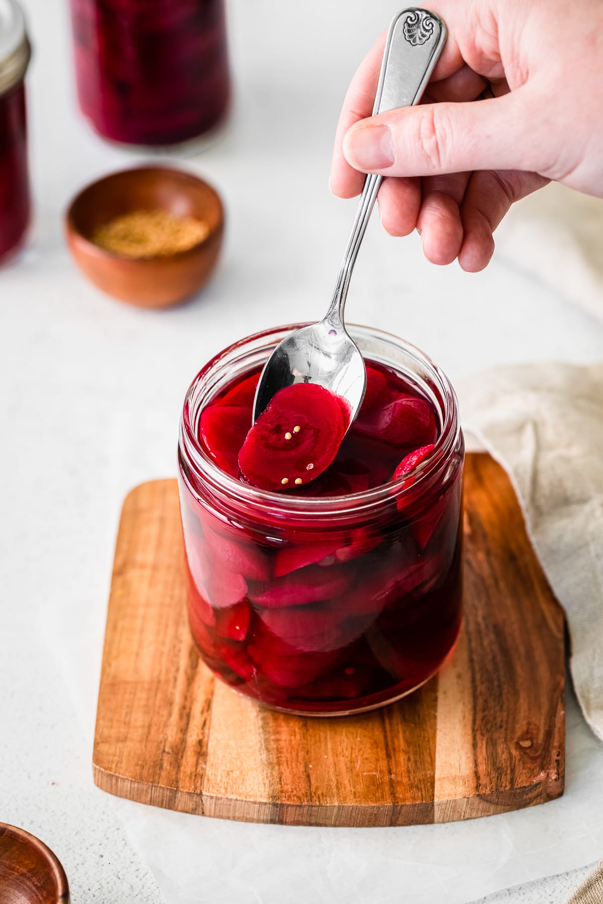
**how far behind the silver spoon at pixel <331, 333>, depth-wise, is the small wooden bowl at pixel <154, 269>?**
About 0.165m.

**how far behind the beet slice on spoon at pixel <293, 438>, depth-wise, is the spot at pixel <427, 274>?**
About 0.250m.

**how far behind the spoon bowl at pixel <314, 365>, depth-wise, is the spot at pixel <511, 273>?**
About 0.220m.

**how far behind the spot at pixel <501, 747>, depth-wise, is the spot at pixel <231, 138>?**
About 0.319m.

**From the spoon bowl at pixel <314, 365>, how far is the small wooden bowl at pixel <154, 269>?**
approx 0.182m

